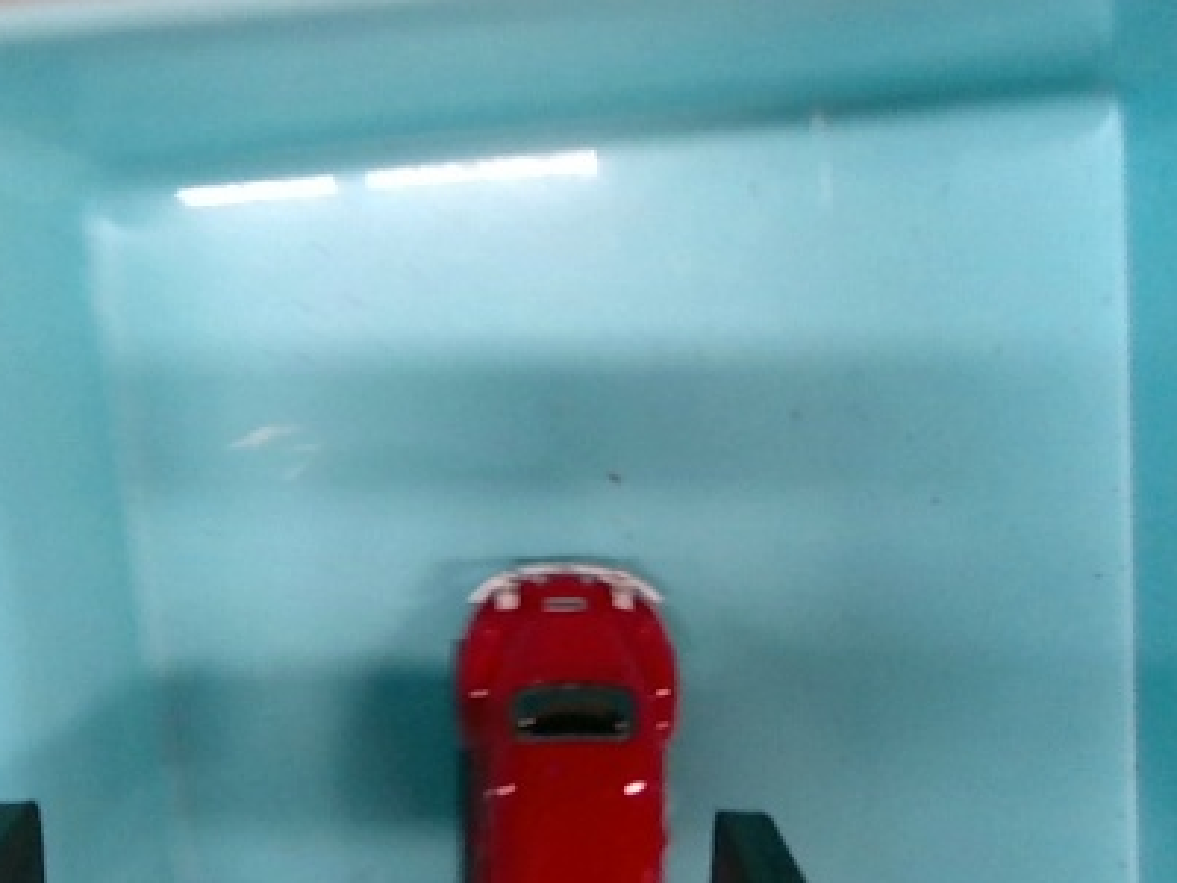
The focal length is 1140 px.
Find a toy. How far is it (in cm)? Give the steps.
Location: (566, 866)
Edges: (466, 822), (666, 822)
Apparent size = 666 - 466 = 200 px
Physical size ≈ 3.7 cm
Depth = focal length · physical size / apparent size = 1140 · 3.7 / 200 = 21.1 cm
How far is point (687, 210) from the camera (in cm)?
23.9
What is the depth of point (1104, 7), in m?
0.173
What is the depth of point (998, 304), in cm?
24.2
